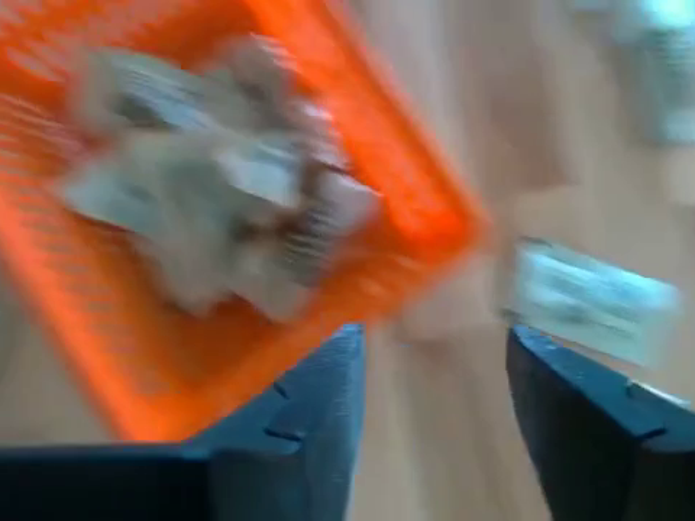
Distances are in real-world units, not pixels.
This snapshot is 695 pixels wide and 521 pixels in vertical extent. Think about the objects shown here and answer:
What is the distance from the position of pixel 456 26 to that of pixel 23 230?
0.171m

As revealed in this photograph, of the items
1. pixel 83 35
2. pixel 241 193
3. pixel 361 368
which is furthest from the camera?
pixel 83 35

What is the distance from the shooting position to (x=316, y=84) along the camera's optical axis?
17.6 cm

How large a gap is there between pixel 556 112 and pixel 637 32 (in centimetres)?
4.7

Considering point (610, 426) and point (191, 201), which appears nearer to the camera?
point (610, 426)

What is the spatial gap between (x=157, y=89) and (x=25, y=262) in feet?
0.243

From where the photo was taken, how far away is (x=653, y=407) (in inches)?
2.46

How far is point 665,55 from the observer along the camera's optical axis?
0.181m

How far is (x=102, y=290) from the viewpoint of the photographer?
0.152 metres

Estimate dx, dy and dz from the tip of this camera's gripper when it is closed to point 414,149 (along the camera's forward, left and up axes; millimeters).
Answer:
(30, 2, 51)

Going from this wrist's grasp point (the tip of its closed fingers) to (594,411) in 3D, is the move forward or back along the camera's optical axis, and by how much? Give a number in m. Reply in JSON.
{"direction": "back", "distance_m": 0.043}

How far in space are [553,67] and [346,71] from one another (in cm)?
10.0

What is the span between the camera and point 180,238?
16.8 cm

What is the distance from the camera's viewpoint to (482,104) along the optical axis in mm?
191

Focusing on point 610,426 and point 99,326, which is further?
point 99,326

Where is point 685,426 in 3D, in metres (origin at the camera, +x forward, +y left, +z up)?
(0.057, -0.045, -0.022)

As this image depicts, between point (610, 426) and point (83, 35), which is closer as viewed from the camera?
point (610, 426)

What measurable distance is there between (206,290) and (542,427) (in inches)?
4.95

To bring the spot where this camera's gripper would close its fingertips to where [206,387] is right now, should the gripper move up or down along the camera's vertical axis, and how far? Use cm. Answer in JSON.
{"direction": "down", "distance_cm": 2.3}

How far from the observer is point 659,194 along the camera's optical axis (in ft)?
0.609

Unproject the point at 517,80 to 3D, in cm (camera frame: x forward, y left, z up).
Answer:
(19.2, -7.2, 7.6)

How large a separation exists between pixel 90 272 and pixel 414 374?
0.382 feet

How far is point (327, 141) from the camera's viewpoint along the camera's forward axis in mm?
177

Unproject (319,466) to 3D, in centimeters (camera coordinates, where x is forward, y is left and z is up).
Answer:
(6.7, 0.4, -2.9)

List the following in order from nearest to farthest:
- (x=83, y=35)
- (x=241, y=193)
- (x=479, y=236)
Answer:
(x=479, y=236), (x=241, y=193), (x=83, y=35)

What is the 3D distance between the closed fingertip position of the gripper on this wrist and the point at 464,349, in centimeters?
8.1

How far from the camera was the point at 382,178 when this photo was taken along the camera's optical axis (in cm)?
17.3
